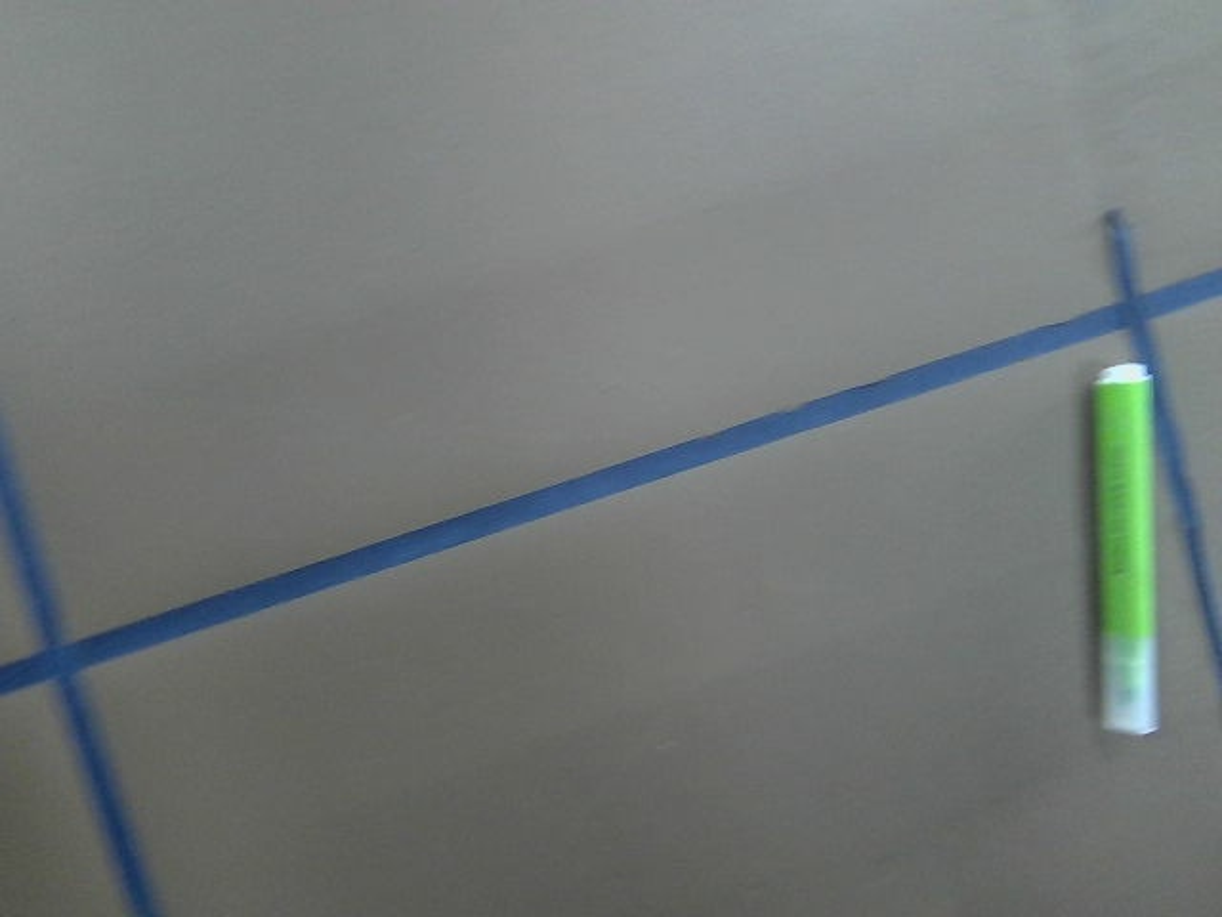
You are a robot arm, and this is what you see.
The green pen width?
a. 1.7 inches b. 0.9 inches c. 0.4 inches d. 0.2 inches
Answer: b
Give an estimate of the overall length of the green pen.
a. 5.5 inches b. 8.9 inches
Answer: a
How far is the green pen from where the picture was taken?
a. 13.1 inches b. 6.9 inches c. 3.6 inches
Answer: a
